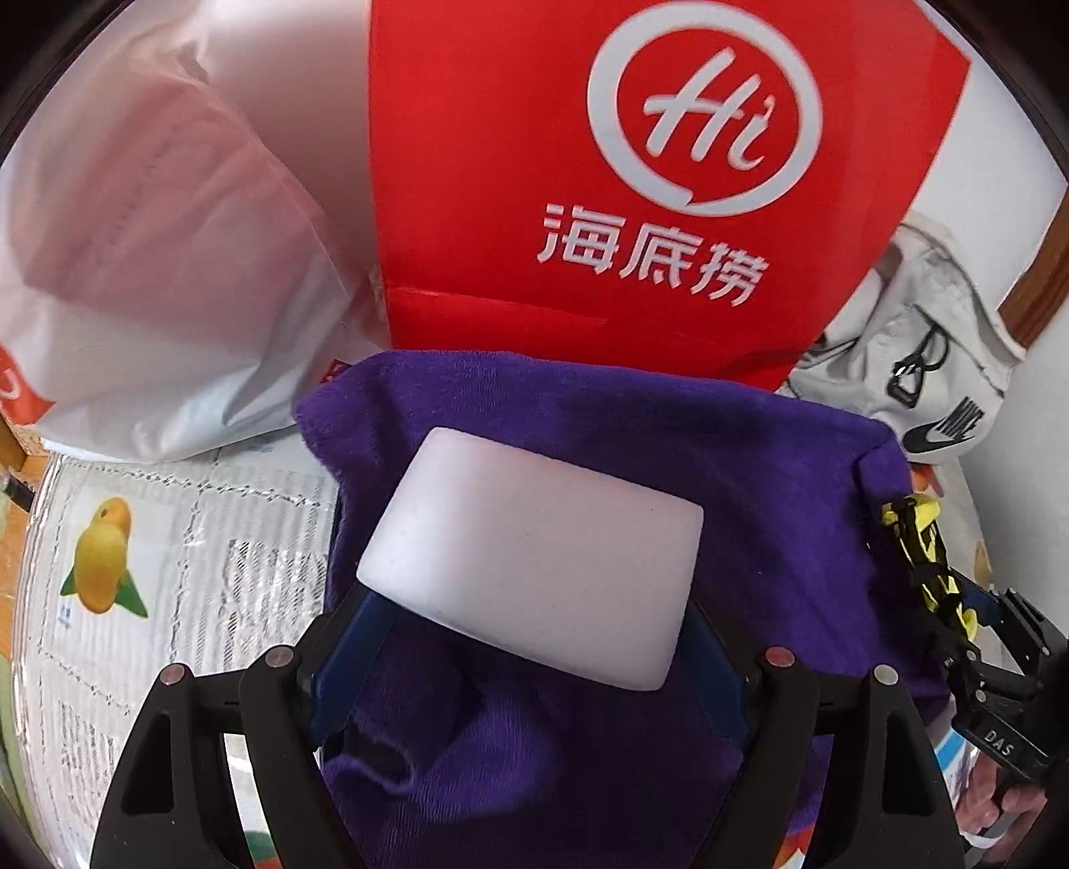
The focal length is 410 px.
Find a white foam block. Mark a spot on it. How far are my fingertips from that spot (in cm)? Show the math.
Where the fingertips would meet: at (527, 571), depth ≈ 13.1 cm
White foam block: at (535, 569), depth ≈ 8.9 cm
Ahead = object depth − fingertip depth = 8.9 − 13.1 = -4.2 cm
Right of the fingertips ≈ 0.2 cm
Down from the fingertips ≈ -1.2 cm
Distance = √(ahead² + right² + down²) = √((-4.2)² + 0.2² + (-1.2)²) = 4.4 cm
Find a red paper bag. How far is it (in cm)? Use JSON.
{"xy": [642, 201], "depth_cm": 12.0}
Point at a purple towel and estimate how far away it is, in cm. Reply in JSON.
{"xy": [602, 756], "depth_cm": 12.4}
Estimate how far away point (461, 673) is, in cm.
12.9
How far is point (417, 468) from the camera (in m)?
0.10
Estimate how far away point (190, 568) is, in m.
0.13
